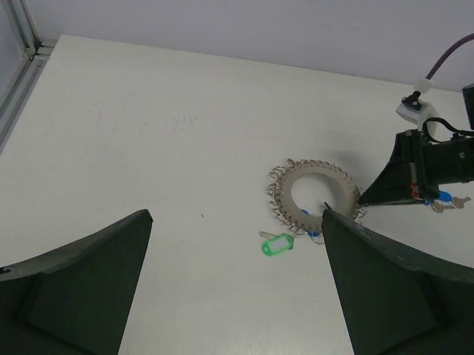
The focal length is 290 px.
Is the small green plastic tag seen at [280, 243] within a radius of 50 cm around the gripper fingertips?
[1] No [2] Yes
[2]
